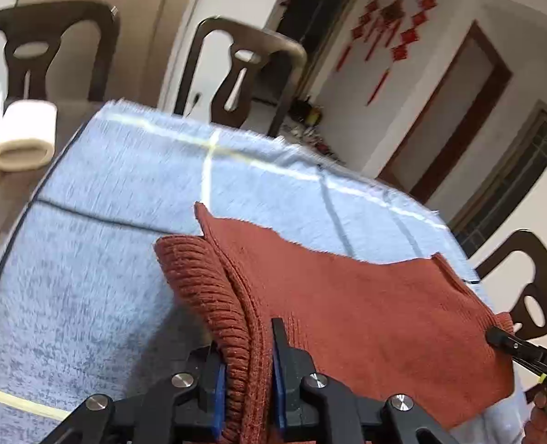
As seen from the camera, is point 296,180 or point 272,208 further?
point 296,180

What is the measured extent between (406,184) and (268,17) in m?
2.329

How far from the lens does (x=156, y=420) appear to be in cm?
5.3

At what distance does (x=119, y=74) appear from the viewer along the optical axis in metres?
0.726

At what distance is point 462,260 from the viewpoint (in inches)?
19.83

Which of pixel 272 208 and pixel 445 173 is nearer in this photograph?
pixel 272 208

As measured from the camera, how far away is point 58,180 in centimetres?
20.2

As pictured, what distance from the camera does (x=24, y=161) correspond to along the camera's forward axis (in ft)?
0.700

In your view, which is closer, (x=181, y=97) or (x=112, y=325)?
(x=112, y=325)

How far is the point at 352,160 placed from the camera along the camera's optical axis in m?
2.522

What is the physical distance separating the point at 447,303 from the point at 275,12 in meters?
3.277

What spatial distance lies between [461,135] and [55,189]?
325.3 cm

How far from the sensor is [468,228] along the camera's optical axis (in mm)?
2432

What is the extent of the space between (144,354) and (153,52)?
35.31 inches

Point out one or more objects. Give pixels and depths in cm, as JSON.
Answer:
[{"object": "blue checked cloth", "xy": [77, 267], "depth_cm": 16.3}]

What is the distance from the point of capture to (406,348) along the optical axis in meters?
0.199

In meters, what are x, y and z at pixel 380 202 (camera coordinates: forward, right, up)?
(0.474, 0.188, 0.038)

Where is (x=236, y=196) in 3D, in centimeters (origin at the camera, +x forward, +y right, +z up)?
(30.8, -4.0, 2.9)
